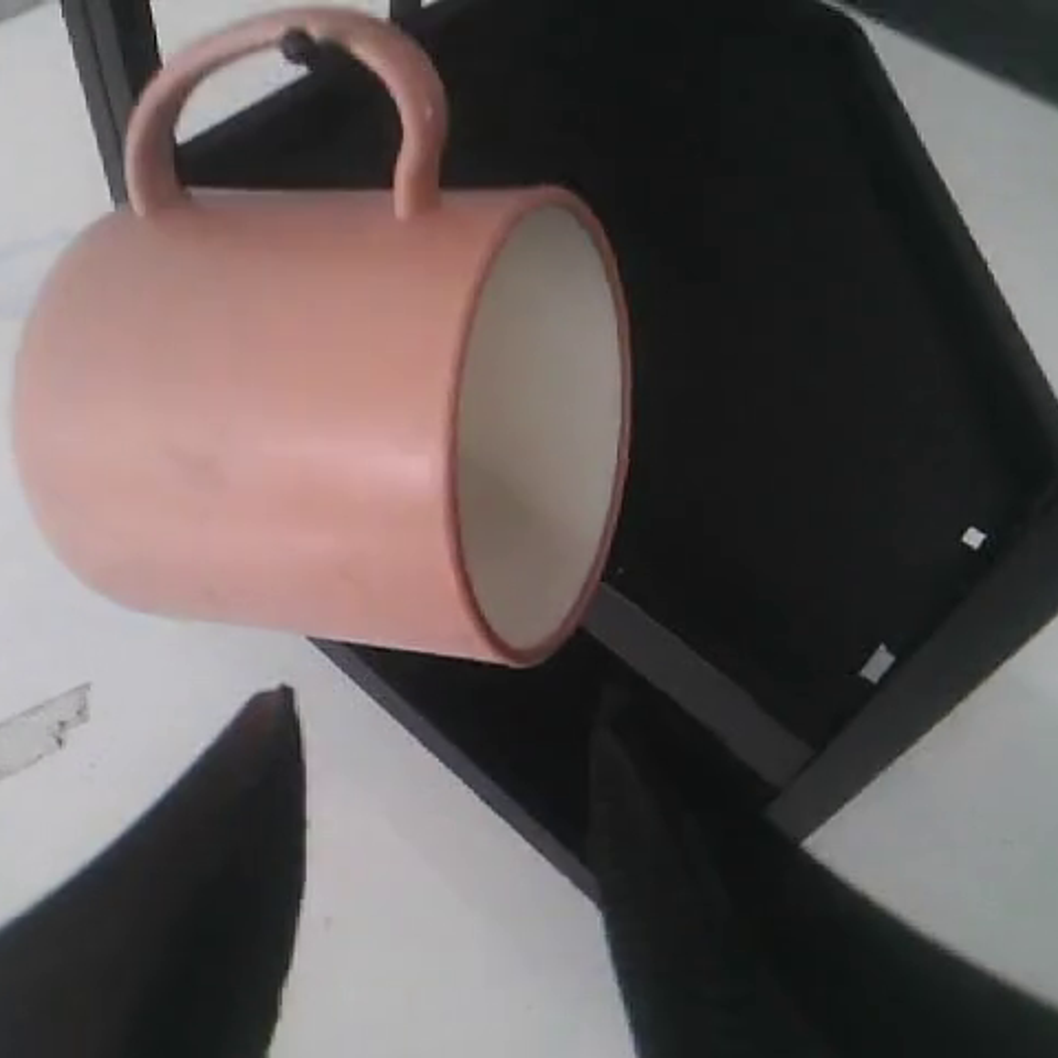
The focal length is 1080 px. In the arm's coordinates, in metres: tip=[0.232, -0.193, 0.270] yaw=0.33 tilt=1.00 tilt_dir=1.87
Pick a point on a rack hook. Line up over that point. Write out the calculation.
Rack hook: at (303, 38)
Where the gripper would land: below the picture
Offset right in the picture ≈ -0.022 m
Offset up in the picture ≈ 0.099 m
Picture right, in the arm's axes = (cos(yaw), sin(yaw)) = (cos(0.33), sin(0.33)) = (0.946, 0.324)
Picture up, in the arm's axes = (-sin(yaw), cos(yaw)) = (-0.324, 0.946)
Move = offset right * picture right + offset up * picture up = -0.022 * (0.946, 0.324) + 0.099 * (-0.324, 0.946) = (-0.053, 0.087) m
Target = tip + move = (0.232, -0.193) + (-0.053, 0.087) = (0.179, -0.106) m
Distance to move = sqrt((-0.053)^2 + 0.087^2) = 0.102 m
Lined up before moving (within 0.02 m)? 0.102 >= 0.02, so no
